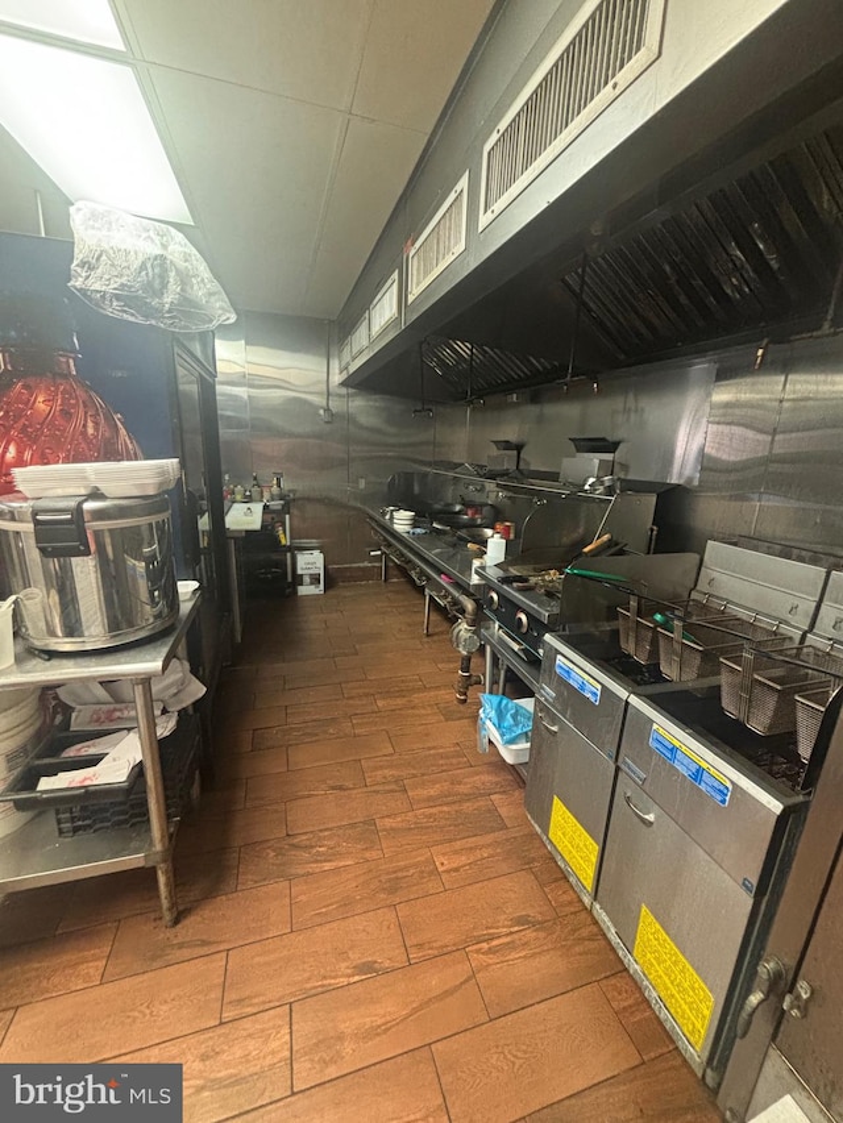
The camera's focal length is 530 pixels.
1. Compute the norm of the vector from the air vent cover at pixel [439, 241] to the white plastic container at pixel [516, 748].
1586 mm
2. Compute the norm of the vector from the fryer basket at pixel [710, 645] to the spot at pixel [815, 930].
541 mm
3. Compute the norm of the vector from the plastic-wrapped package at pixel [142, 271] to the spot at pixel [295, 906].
1652 mm
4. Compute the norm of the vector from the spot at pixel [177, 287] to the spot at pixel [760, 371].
1648 mm
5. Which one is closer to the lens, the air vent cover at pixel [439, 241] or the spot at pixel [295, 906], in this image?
The spot at pixel [295, 906]
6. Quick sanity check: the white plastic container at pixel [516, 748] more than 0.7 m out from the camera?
Yes
